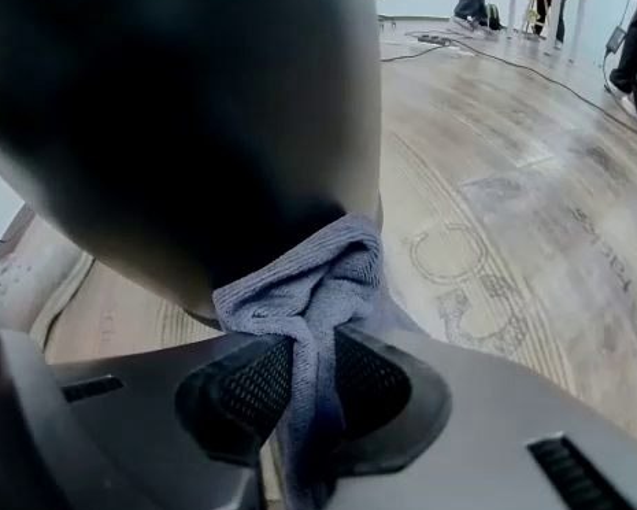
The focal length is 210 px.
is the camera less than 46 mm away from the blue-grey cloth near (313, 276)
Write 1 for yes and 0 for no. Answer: 0
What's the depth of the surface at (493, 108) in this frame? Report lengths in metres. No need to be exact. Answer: 0.24 m.
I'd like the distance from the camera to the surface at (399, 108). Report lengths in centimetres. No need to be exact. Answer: 27 cm from the camera.
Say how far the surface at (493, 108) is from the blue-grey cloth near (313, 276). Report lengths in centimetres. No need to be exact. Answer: Somewhere around 42 cm.
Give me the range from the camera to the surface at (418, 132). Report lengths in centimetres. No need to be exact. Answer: It's 23 cm away.
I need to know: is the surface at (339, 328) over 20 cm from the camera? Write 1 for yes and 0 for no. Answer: 0
